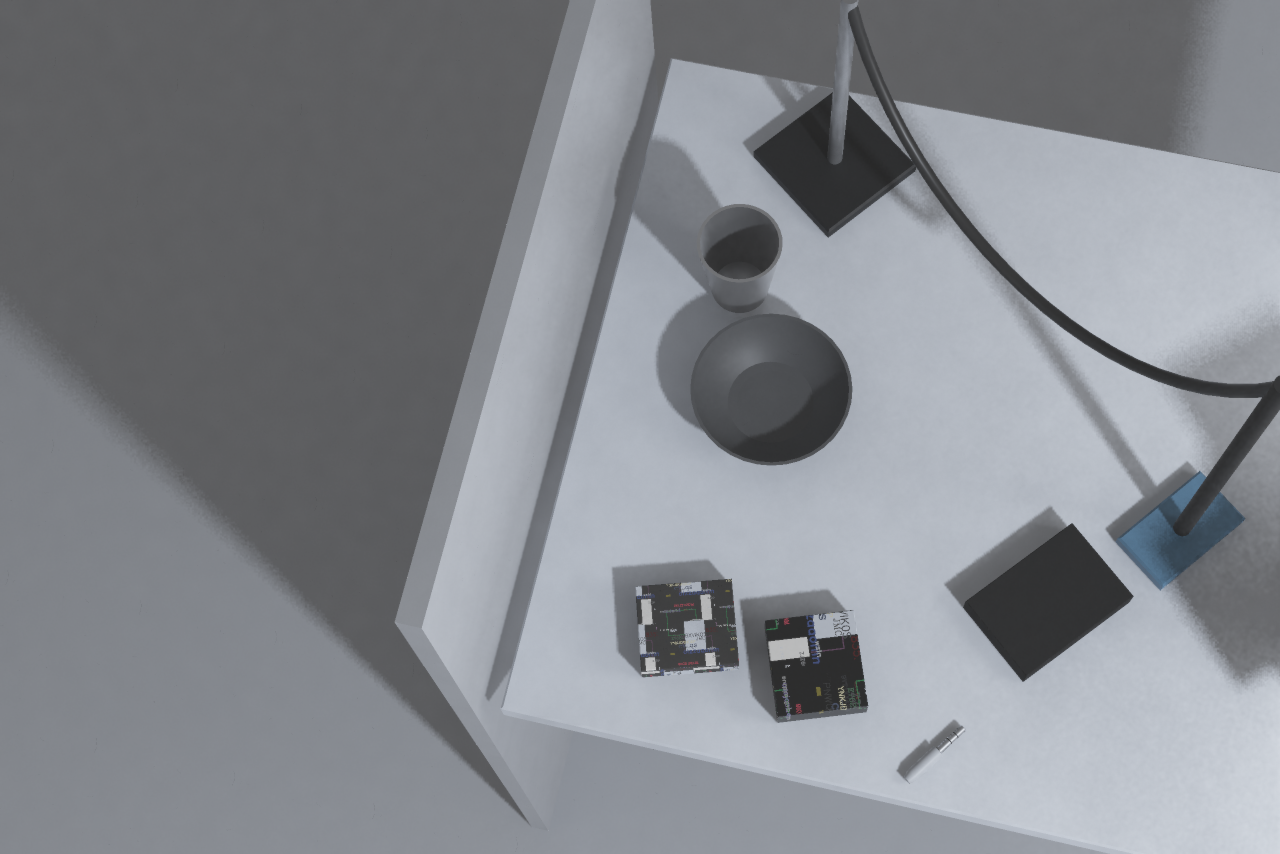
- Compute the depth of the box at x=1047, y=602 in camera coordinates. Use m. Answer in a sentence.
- It's 1.7 meters away.
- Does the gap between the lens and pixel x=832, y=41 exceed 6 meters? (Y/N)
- N
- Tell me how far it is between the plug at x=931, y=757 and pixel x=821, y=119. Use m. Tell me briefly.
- Estimated: 0.6 meters.
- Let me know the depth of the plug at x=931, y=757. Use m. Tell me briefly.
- 1.7 meters from the camera.
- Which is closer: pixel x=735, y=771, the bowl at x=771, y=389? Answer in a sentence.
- I'd say the bowl at x=771, y=389.
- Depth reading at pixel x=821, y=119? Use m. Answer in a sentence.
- It's 1.9 meters away.
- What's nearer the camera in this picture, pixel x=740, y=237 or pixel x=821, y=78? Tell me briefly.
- Should be pixel x=740, y=237.
